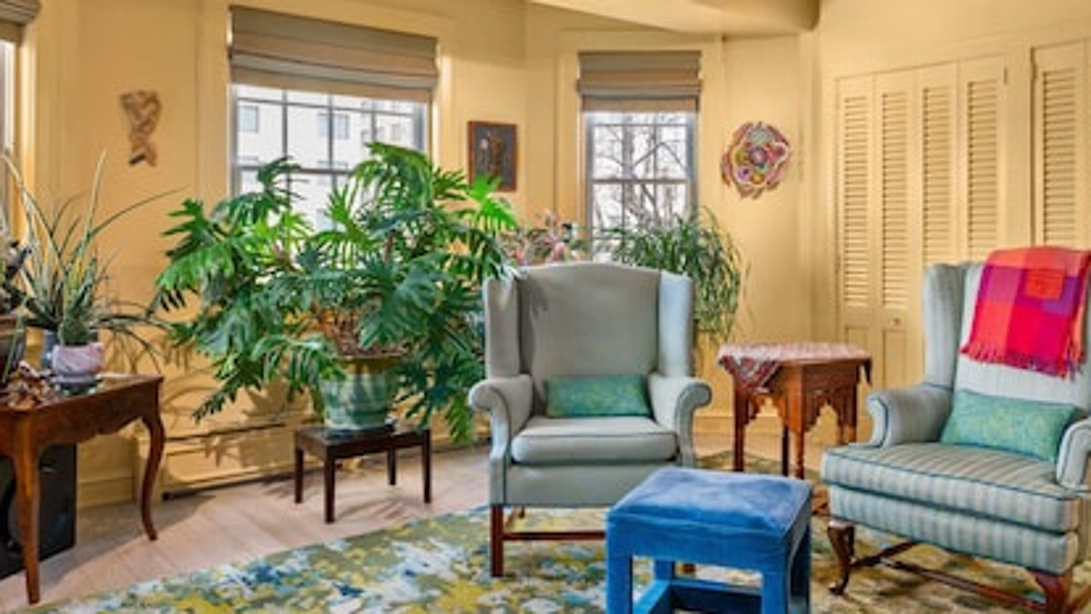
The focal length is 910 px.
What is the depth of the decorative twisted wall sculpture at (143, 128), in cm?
416.4
